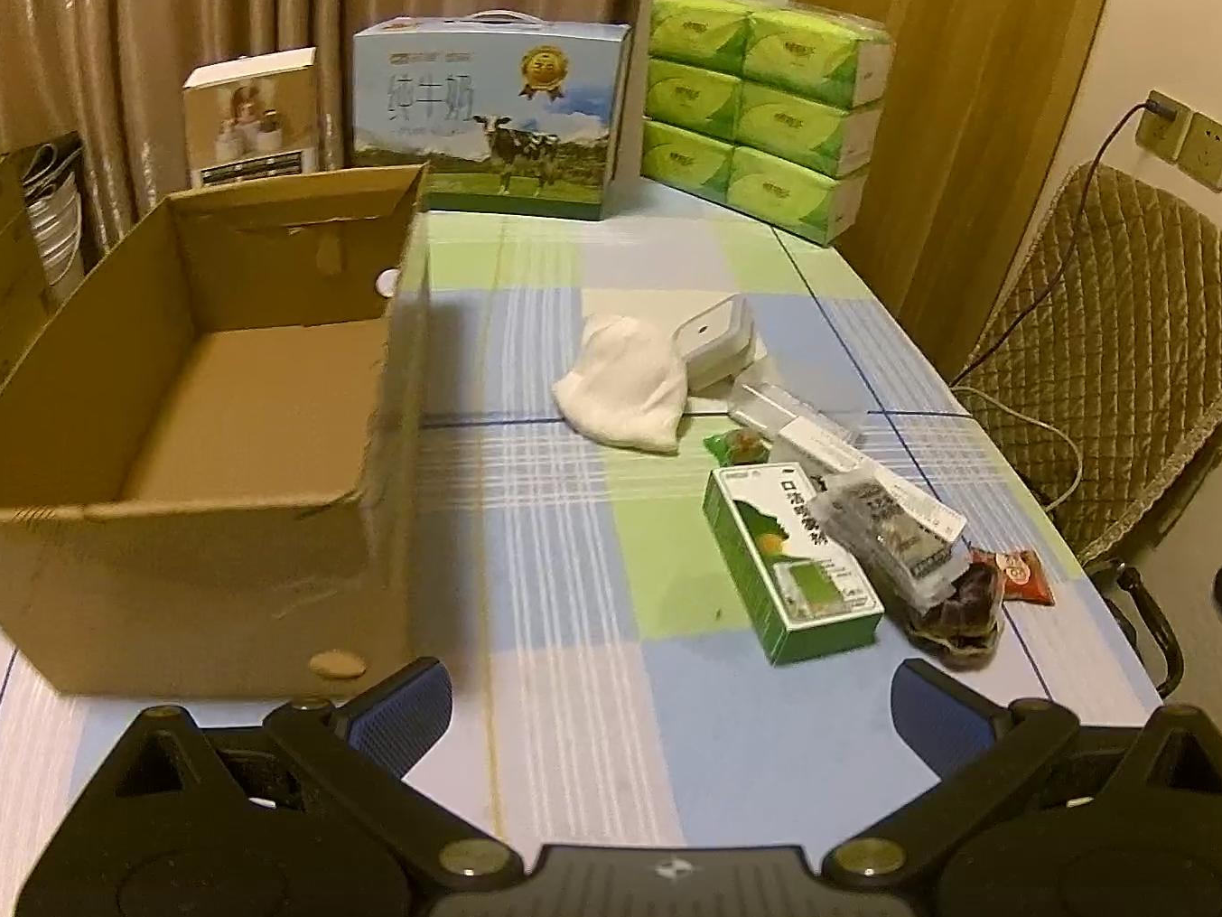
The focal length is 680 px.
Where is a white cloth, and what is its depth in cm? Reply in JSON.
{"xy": [623, 392], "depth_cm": 42.7}
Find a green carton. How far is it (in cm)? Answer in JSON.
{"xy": [828, 139], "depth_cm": 61.8}
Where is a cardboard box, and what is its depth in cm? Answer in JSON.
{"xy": [191, 470], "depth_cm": 35.1}
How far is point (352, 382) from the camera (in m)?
0.430
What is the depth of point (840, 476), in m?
0.363
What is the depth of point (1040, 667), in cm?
34.5
